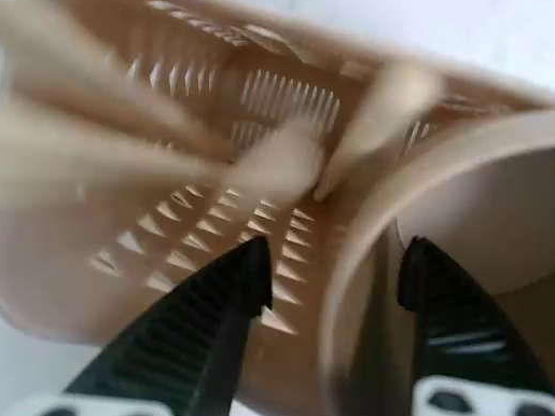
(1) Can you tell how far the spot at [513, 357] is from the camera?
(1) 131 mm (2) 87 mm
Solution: (2) 87 mm
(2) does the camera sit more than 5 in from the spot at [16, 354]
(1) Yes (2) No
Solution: (1) Yes
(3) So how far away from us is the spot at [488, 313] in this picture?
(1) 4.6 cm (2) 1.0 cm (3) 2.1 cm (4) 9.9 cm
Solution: (4) 9.9 cm
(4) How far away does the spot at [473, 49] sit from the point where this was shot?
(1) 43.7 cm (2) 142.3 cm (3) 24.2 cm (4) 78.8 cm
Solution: (3) 24.2 cm
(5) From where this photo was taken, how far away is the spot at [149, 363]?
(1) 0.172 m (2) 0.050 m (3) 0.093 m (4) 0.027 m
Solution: (3) 0.093 m
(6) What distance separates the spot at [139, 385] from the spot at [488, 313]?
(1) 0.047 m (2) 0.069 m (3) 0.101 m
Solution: (2) 0.069 m
